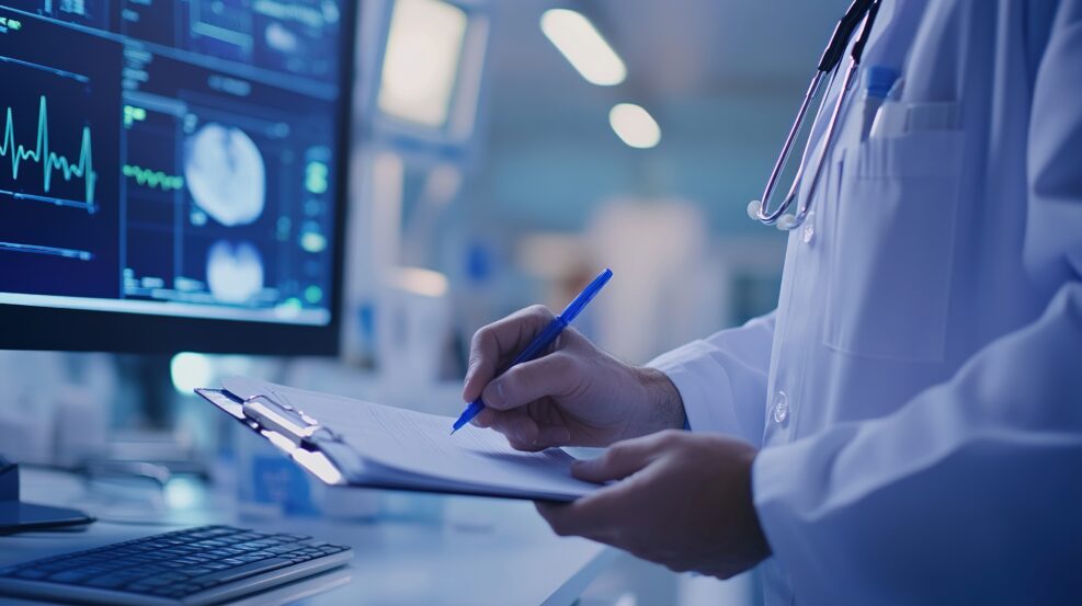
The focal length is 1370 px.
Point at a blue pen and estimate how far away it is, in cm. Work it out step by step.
Pixel: (543, 340)
Edge pixels: (451, 432), (611, 270)
Apparent size = √((611 − 451)² + (432 − 270)²) = 228 px
Actual size ≈ 15.3 cm
Distance from the camera = focal length × actual size / apparent size = 1370 × 15.3 / 228 = 91.9 cm
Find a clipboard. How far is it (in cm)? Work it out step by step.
Pixel: (360, 464)
Edge pixels: (195, 391), (596, 487)
Apparent size = √((596 − 195)² + (487 − 391)²) = 412 px
Actual size ≈ 22.0 cm
Distance from the camera = focal length × actual size / apparent size = 1370 × 22.0 / 412 = 73.2 cm
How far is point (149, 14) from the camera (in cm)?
94.1
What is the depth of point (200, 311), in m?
0.997
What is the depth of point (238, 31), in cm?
102.4
